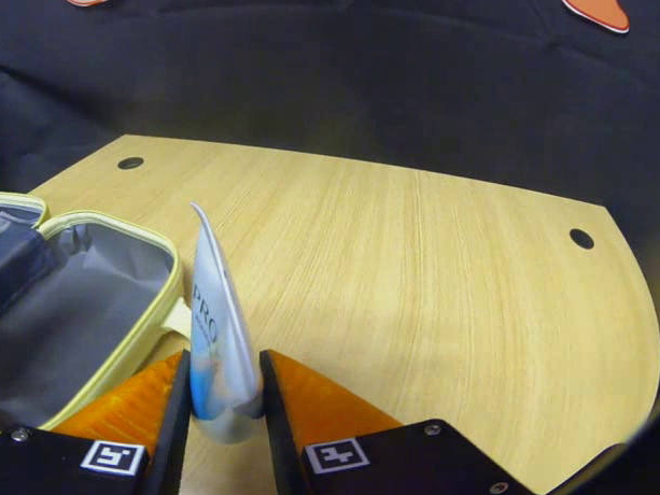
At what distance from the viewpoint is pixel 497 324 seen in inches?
14.26

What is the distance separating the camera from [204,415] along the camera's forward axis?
112mm

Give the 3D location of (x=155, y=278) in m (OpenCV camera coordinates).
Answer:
(-0.189, 0.043, 0.346)

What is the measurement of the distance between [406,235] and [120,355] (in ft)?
1.25

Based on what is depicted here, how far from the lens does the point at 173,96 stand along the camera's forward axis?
0.56m

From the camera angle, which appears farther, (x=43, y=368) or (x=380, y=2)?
(x=380, y=2)

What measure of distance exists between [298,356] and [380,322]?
0.10 meters

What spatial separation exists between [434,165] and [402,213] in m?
0.16

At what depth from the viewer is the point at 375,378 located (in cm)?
30.9

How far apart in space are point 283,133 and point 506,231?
43.2 centimetres

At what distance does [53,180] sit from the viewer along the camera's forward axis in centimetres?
52.0

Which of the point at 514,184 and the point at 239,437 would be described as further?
the point at 514,184

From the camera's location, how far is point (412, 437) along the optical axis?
8.1 centimetres

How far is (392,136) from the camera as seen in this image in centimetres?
56.2

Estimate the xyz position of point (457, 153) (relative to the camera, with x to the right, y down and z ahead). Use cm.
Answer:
(23.2, -17.2, 56.0)

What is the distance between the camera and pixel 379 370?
1.036ft

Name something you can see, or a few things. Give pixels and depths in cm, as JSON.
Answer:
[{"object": "suitcase", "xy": [45, 314], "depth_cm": 27.9}, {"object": "light wooden table", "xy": [411, 273], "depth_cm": 41.8}]

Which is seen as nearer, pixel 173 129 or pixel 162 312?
pixel 162 312
